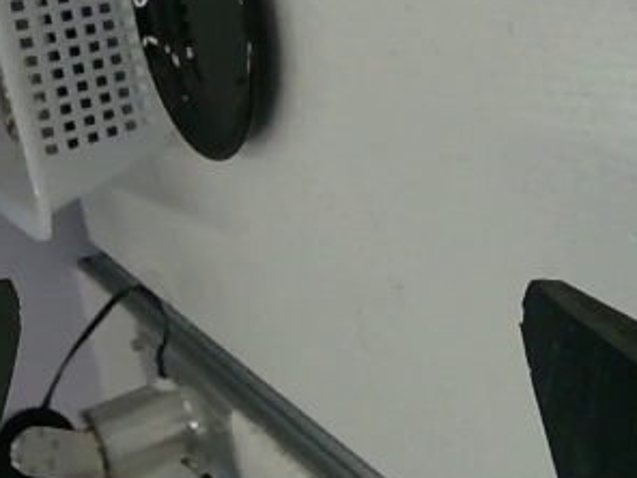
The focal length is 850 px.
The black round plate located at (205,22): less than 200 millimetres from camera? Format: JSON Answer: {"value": false}
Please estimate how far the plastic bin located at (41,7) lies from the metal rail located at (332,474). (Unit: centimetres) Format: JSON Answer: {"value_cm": 31.3}
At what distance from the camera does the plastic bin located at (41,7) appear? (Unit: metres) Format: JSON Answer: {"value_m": 0.461}
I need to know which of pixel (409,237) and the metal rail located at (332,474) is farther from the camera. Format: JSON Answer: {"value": "metal rail located at (332,474)"}
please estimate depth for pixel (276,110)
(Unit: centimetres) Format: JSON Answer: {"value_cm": 41.7}
